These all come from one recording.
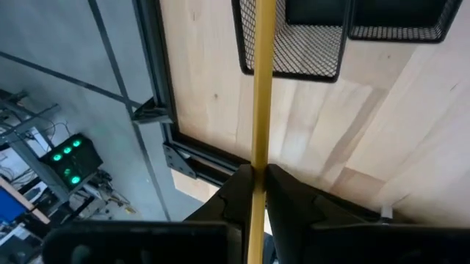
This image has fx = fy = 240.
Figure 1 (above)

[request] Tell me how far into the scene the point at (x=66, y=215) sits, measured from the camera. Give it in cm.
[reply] As far as I can tell, the point at (x=66, y=215) is 333cm from the camera.
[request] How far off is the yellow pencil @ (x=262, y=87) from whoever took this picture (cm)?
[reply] From the viewpoint of this photo, the yellow pencil @ (x=262, y=87) is 9cm away.
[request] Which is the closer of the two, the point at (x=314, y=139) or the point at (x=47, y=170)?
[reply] Of the point at (x=47, y=170) and the point at (x=314, y=139), the one nearer the lens is the point at (x=314, y=139).
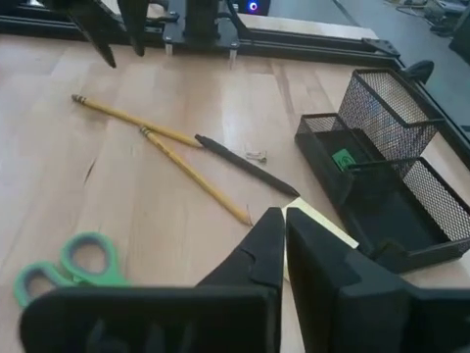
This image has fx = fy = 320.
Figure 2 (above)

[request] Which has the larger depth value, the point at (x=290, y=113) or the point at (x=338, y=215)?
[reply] Of the point at (x=290, y=113) and the point at (x=338, y=215), the more remote from the camera is the point at (x=290, y=113).
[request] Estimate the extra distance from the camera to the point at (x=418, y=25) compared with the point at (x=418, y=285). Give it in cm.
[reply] How much farther the point at (x=418, y=25) is than the point at (x=418, y=285) from the camera: 299cm.
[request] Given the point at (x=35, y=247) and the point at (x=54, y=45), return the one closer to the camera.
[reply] Weighing the point at (x=35, y=247) against the point at (x=54, y=45) for camera distance, the nearer is the point at (x=35, y=247).
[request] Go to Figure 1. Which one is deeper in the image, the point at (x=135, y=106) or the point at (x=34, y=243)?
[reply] Between the point at (x=34, y=243) and the point at (x=135, y=106), the object deeper in the scene is the point at (x=34, y=243).
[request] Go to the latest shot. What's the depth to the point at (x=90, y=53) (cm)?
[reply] Looking through the camera, the point at (x=90, y=53) is about 50cm away.
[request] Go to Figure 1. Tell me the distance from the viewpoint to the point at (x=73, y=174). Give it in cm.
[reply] The camera depth at the point at (x=73, y=174) is 275cm.
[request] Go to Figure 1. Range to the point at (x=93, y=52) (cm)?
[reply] Looking through the camera, the point at (x=93, y=52) is about 172cm away.
